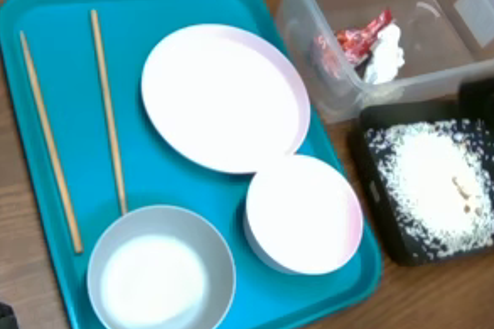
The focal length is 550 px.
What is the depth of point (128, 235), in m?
0.475
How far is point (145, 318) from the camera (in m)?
0.463
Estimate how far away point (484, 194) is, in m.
0.673
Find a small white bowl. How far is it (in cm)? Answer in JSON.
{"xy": [304, 208], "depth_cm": 55.2}
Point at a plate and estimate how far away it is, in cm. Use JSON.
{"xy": [225, 97], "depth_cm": 60.0}
